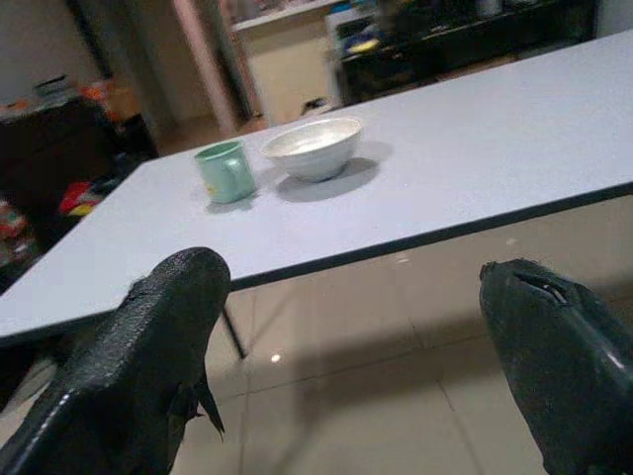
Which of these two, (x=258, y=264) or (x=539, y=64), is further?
(x=539, y=64)

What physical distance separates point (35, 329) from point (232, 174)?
0.303 m

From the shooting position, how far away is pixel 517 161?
481 millimetres

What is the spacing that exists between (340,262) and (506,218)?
0.168 metres

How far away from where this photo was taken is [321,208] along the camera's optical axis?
0.508 m

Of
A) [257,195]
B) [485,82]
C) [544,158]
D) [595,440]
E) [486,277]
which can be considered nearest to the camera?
[595,440]

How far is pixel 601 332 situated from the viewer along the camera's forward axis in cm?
6.4

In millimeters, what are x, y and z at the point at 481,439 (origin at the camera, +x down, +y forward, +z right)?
(412, 825, 332)

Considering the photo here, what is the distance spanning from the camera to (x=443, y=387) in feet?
3.097

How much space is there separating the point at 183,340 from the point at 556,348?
67 mm

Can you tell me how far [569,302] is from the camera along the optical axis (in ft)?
0.234

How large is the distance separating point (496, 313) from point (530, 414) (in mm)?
22

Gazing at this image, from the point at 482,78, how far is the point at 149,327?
0.969 m

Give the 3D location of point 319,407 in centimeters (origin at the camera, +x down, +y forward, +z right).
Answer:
(40.8, 97.9, 0.2)

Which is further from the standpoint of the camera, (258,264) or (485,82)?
(485,82)

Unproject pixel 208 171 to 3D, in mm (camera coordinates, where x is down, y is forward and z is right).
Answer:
(-96, 580, -159)

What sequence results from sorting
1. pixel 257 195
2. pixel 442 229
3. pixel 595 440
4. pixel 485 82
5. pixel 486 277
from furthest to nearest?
pixel 485 82 > pixel 257 195 > pixel 442 229 > pixel 486 277 > pixel 595 440

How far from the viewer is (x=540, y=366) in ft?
0.245

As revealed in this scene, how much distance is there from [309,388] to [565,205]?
0.815 metres

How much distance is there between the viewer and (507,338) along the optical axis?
0.087 meters

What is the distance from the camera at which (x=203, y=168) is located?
22.87 inches

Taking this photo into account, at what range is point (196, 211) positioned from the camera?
603mm
